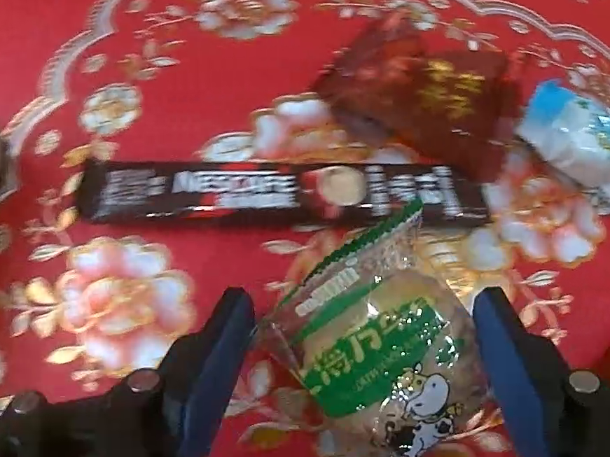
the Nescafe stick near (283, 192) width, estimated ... 2 centimeters
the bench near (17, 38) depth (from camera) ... 16 centimeters
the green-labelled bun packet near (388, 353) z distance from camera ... 10 centimeters
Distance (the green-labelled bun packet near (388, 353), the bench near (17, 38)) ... 23 centimeters
